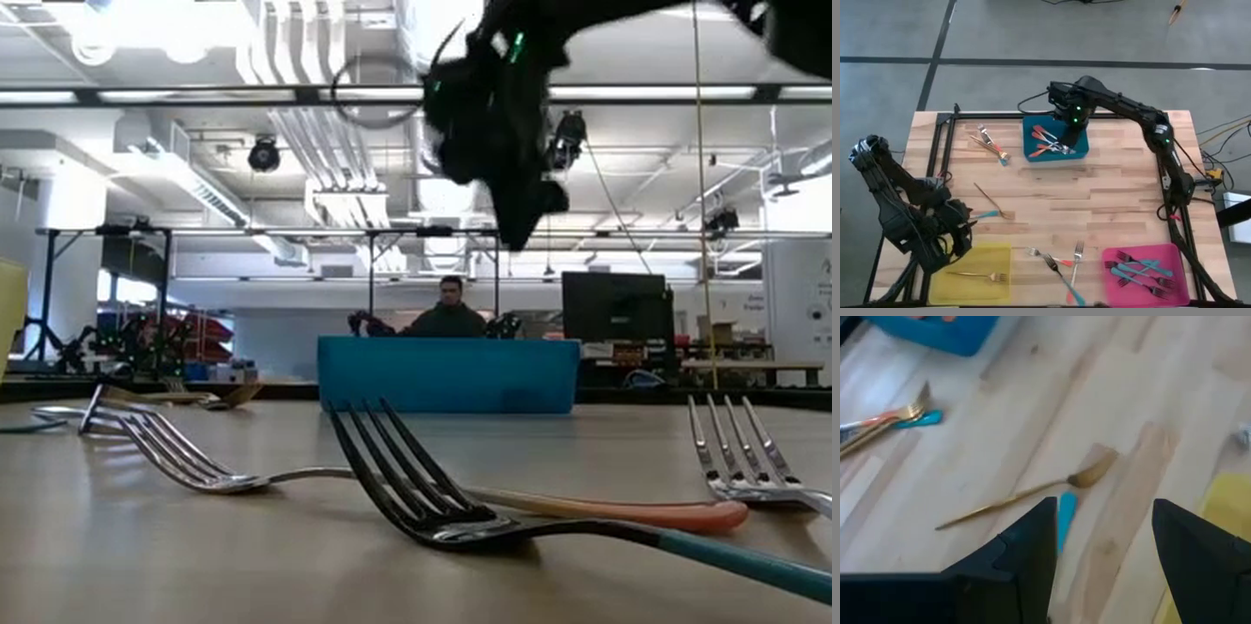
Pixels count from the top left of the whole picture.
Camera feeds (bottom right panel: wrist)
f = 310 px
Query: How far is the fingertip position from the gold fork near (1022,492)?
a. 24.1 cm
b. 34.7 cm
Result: a
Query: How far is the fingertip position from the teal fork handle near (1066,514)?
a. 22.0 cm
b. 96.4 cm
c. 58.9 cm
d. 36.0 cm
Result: a
